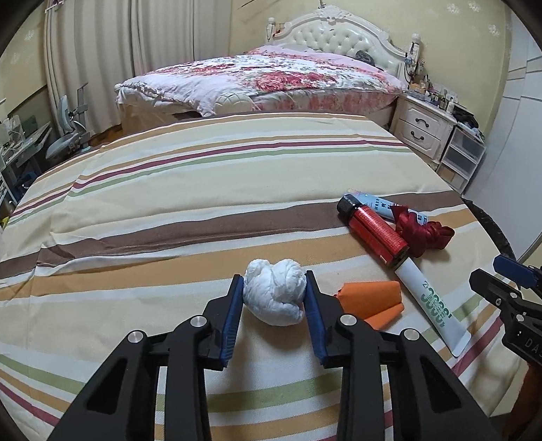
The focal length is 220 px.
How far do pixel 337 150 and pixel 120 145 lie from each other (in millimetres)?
352

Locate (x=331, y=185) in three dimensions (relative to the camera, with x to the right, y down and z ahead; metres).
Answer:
(0.063, -0.036, 0.215)

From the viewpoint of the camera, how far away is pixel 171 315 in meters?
0.119

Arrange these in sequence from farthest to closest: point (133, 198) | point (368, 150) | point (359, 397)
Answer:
point (368, 150)
point (133, 198)
point (359, 397)

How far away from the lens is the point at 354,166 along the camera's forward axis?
0.245 m

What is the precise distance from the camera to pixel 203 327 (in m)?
0.071

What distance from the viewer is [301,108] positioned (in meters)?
0.664

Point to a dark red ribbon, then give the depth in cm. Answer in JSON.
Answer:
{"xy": [422, 233], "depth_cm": 13.9}

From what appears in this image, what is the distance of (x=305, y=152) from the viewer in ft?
0.855

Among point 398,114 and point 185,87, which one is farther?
point 398,114

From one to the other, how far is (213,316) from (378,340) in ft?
0.226

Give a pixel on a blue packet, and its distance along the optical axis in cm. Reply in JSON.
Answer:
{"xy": [378, 205], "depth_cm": 18.6}

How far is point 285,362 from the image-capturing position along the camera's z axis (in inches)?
4.10

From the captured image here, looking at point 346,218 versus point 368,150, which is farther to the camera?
point 368,150

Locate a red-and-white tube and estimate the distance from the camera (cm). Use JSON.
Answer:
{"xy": [403, 261], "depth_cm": 13.9}

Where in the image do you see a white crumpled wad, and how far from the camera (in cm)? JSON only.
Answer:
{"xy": [275, 294], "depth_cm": 10.2}

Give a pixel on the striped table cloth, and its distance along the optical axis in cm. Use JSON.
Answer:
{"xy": [164, 209], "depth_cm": 18.5}

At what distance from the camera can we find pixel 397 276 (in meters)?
0.142

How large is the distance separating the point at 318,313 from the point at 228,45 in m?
3.489

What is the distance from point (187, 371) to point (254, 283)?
2.45 inches

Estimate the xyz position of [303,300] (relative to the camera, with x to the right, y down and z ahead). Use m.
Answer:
(0.017, 0.042, 0.107)

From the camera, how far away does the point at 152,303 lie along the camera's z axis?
0.406 ft
